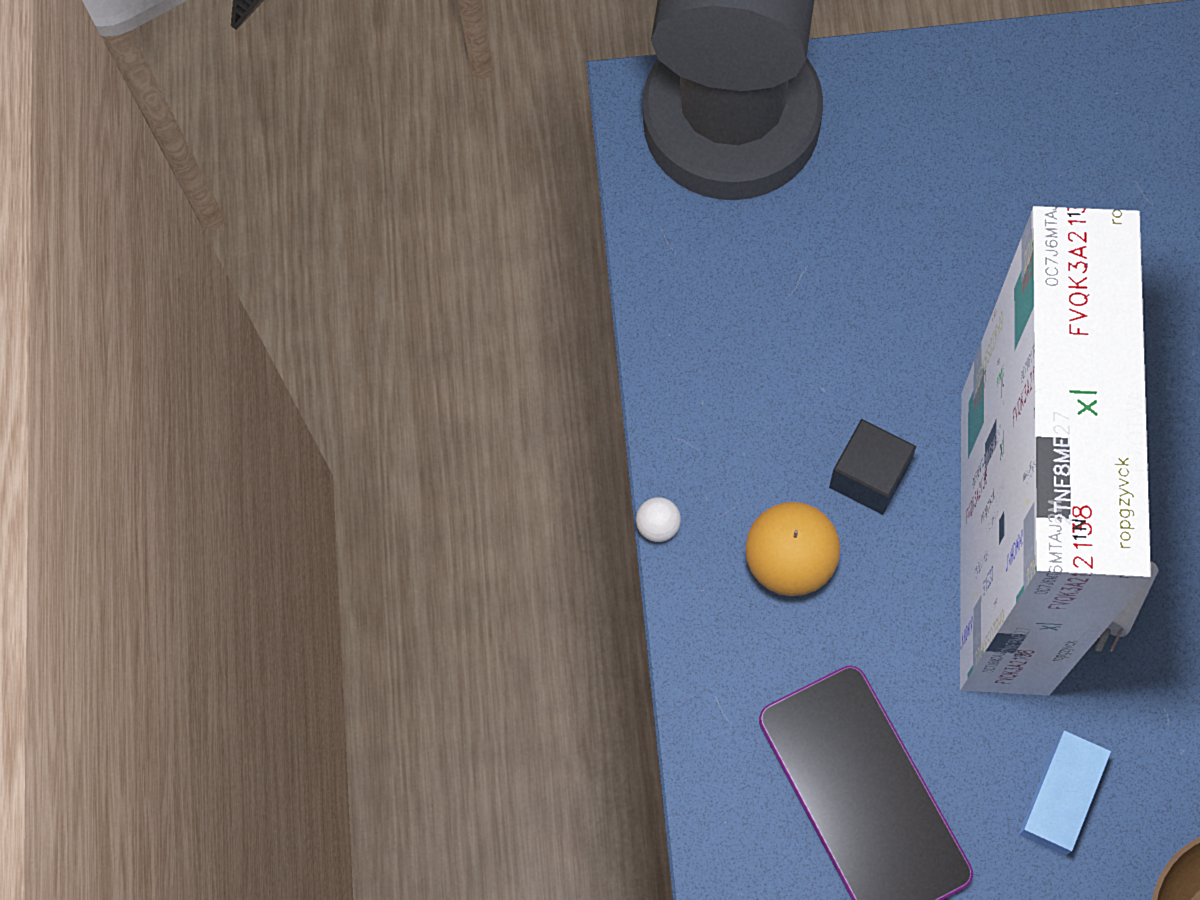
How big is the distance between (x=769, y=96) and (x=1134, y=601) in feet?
1.322

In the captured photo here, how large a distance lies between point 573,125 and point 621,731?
749mm

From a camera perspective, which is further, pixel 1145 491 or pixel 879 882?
pixel 879 882

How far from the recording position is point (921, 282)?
130.2 cm

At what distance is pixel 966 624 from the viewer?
1.191 m

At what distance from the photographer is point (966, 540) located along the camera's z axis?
47.64 inches

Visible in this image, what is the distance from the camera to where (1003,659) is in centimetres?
112.1

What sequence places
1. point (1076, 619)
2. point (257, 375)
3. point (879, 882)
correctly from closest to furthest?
point (1076, 619) < point (879, 882) < point (257, 375)

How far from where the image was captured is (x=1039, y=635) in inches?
41.89

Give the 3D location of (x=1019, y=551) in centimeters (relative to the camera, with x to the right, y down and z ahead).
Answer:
(22.1, 5.4, 100.2)

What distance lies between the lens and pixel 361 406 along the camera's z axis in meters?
2.206

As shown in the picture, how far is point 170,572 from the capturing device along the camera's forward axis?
4.421ft

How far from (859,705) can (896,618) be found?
6.5cm

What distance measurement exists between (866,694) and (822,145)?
39.5 cm

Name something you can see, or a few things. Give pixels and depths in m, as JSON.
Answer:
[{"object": "phone", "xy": [864, 791], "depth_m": 1.178}, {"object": "ball", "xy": [658, 519], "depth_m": 1.222}]

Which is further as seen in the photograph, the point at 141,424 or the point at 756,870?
the point at 141,424

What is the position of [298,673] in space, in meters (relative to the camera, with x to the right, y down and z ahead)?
(-0.289, 0.214, 1.823)

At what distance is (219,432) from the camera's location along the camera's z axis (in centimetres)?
156.6
